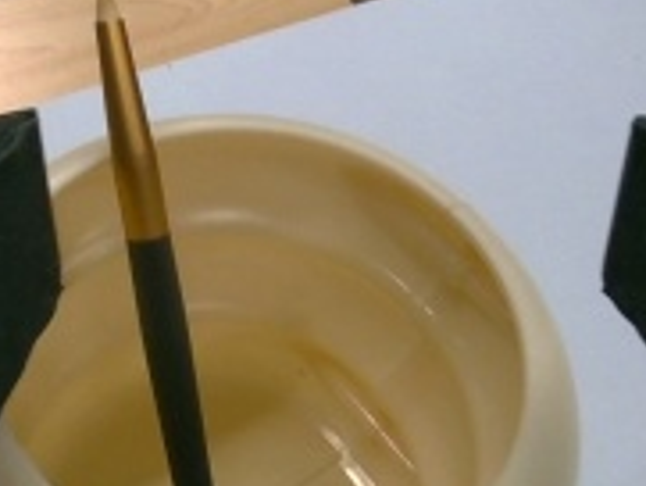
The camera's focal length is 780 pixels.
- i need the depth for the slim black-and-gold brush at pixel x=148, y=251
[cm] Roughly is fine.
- roughly 12 centimetres
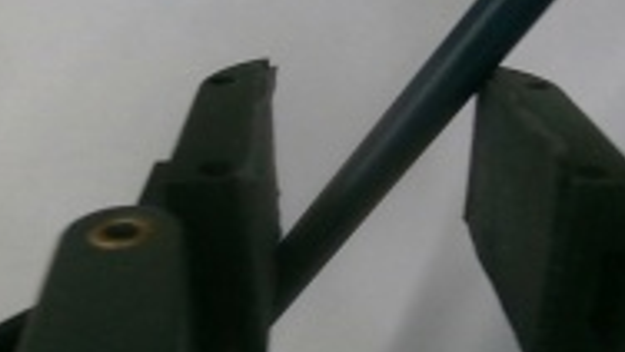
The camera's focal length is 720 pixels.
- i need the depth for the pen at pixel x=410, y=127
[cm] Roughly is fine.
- roughly 10 centimetres
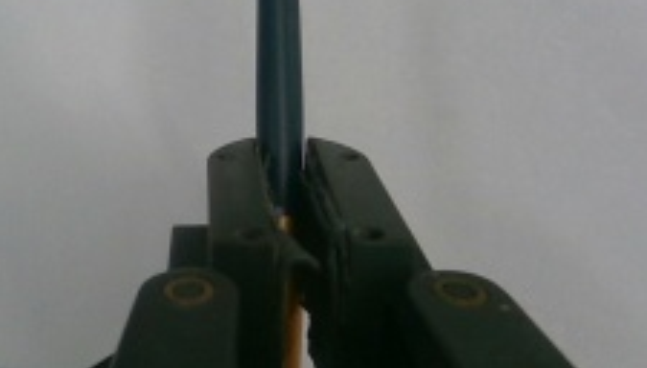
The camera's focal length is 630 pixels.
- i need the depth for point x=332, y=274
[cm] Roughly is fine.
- roughly 8 centimetres
